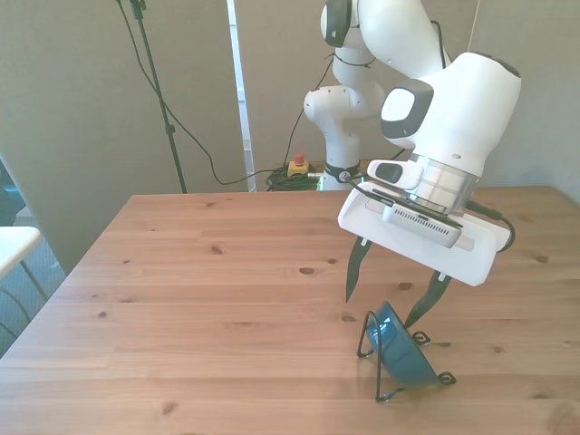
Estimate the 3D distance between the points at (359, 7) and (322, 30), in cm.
14.4
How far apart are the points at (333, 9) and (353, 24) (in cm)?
5.2
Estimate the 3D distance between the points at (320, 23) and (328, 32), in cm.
3.5
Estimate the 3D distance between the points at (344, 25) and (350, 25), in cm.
2.0
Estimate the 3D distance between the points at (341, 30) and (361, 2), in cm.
10.3
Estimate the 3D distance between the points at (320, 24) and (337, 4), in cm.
6.1
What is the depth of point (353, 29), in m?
0.737
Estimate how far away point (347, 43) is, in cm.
77.0
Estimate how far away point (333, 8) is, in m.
0.724
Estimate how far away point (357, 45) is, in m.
0.778
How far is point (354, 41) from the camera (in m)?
0.764
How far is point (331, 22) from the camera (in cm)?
73.5
